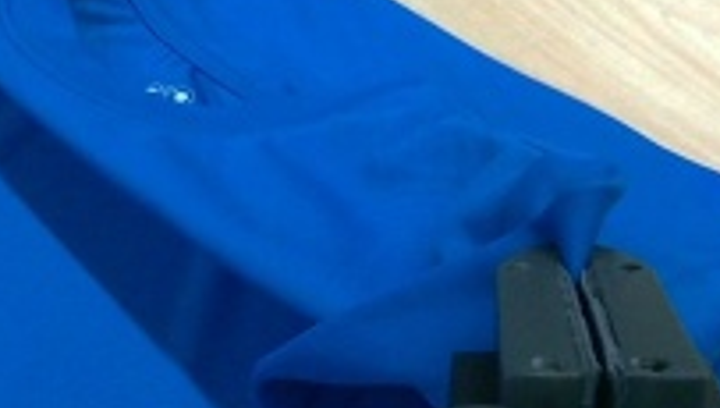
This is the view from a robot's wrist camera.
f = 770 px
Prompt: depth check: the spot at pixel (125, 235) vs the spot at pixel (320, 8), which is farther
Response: the spot at pixel (320, 8)

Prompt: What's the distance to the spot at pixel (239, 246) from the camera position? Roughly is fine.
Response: 7 inches

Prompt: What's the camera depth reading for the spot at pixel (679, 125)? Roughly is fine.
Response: 9 inches

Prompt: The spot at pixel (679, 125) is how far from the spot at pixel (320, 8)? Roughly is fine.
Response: 5 inches

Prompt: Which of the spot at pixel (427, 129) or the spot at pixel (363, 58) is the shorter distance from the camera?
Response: the spot at pixel (427, 129)

